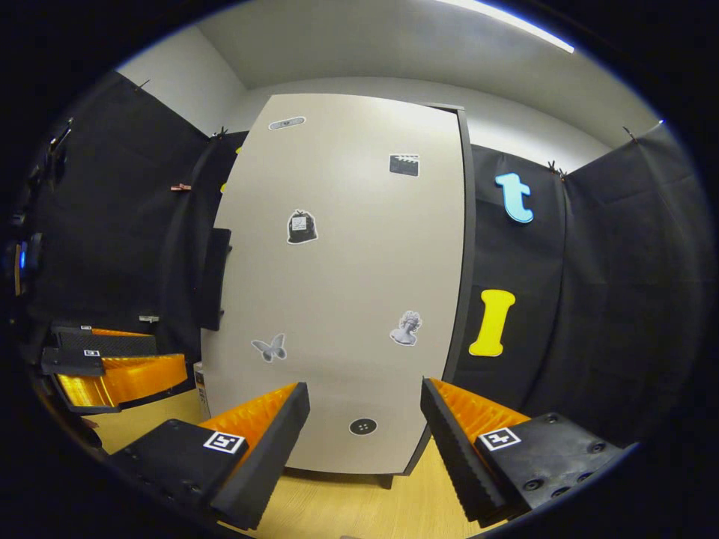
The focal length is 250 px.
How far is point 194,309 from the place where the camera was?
2.716ft

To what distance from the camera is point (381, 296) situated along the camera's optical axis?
314 mm

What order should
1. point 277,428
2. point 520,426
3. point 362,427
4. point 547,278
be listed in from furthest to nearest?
point 547,278 > point 362,427 > point 277,428 > point 520,426

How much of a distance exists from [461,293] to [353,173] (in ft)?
0.81

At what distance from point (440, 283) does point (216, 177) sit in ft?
3.71

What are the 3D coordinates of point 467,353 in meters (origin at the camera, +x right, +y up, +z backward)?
(0.413, -0.362, -0.797)

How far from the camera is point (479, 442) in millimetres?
59

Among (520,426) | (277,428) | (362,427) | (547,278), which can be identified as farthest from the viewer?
(547,278)

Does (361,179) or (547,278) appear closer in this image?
(361,179)

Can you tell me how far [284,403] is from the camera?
11.1cm

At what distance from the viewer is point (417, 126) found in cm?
33.7

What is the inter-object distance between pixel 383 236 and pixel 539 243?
0.89 metres

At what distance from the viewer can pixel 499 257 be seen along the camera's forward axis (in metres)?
0.83

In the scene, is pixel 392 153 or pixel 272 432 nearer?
pixel 272 432

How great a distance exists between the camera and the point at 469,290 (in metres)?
0.29

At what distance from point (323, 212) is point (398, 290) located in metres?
0.16

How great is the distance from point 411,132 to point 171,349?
1.27 m

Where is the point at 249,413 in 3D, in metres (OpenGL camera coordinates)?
(-0.056, -0.083, -0.092)

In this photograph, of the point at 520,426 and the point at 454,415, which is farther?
the point at 454,415

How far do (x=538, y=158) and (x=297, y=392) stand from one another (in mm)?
1499

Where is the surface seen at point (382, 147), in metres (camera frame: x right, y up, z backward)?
(0.036, 0.222, -0.337)

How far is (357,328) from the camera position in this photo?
313 mm

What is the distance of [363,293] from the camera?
317 millimetres
